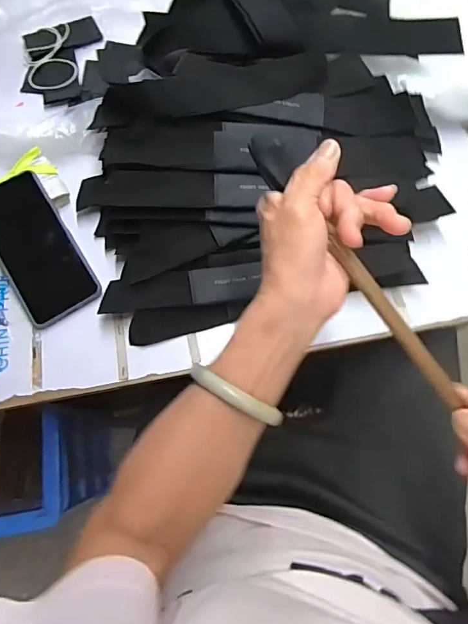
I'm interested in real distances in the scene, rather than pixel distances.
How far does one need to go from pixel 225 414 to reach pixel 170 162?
0.26 metres

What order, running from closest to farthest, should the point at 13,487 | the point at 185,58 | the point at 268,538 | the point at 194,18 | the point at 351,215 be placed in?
1. the point at 351,215
2. the point at 268,538
3. the point at 185,58
4. the point at 194,18
5. the point at 13,487

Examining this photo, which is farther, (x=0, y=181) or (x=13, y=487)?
(x=13, y=487)

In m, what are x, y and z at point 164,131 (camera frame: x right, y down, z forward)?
(-0.073, -0.191, 0.452)

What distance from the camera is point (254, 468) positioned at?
0.58 meters

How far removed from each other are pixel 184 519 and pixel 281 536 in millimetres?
140

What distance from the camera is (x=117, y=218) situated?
0.48 m

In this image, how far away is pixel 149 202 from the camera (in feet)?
1.45

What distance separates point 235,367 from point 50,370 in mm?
239

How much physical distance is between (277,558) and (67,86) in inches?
22.23

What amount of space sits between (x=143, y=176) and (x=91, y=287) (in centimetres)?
12.9

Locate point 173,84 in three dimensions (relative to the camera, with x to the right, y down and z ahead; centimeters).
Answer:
(-6.5, -24.7, 45.7)

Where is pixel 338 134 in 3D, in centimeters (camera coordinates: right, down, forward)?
(10.5, -18.4, 45.4)

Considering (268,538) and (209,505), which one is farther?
(268,538)

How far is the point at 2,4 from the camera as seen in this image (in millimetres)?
549

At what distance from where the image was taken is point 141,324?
46.6 cm

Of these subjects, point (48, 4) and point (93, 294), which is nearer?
point (93, 294)

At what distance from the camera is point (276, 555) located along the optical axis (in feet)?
1.33

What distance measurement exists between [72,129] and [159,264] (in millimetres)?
199

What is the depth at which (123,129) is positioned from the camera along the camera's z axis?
1.489 feet

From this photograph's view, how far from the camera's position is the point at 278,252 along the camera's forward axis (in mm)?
296

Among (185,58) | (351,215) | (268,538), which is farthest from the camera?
(185,58)

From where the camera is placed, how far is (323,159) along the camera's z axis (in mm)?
301
